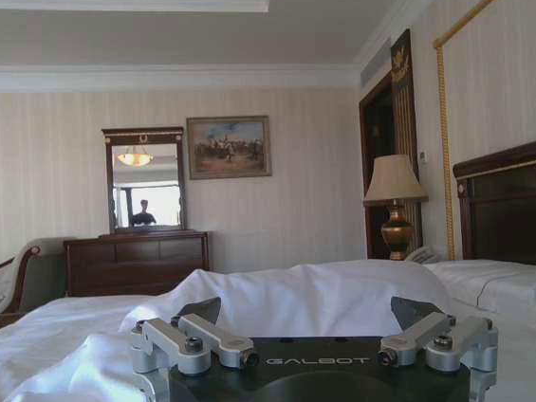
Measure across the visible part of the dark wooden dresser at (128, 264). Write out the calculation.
True size ≈ 112.8 cm
Endpoints: (68, 268), (209, 260)
Apparent size = √((209 − 68)² + (268 − 260)²) = 141 px
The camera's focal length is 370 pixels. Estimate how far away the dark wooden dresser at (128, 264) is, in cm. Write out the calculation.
Distance from the camera = focal length × true size ÷ apparent size = 370 × 112.8 ÷ 141 = 296.0 cm
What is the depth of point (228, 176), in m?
3.64
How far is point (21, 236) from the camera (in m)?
3.39
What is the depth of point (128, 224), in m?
3.48
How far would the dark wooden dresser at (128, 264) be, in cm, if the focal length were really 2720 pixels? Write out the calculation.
Distance from the camera = focal length × true size ÷ apparent size = 2720 × 112.8 ÷ 141 = 2176.0 cm
